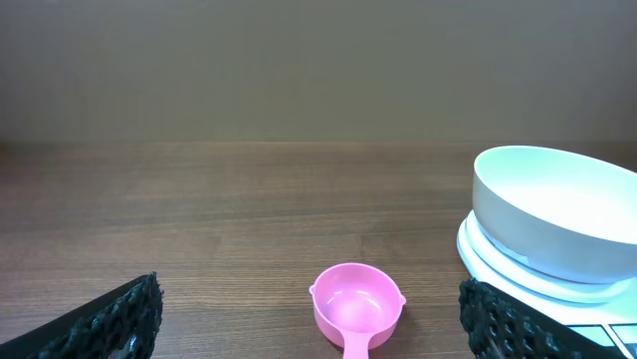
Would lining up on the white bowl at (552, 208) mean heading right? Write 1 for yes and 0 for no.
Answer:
1
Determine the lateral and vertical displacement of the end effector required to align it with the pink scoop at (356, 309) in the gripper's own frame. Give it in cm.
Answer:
Shift 3.3cm to the right and 15.5cm down.
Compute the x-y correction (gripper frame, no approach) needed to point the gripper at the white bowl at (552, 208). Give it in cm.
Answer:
It's 26.2cm to the right and 11.5cm down in the gripper's frame.
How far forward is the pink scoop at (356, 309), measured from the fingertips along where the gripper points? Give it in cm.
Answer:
Approx. 13.5cm.
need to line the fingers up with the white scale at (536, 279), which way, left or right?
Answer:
The answer is right.
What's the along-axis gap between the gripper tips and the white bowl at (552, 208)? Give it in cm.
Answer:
Something like 23.9cm.
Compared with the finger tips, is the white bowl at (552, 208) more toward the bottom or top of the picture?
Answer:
The white bowl at (552, 208) is nearer the top of the picture than the finger tips.
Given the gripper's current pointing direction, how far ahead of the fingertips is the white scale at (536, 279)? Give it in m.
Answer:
Around 0.141m to go.
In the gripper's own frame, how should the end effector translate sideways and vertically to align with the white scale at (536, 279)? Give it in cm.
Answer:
It's 18.9cm to the right and 12.7cm down.
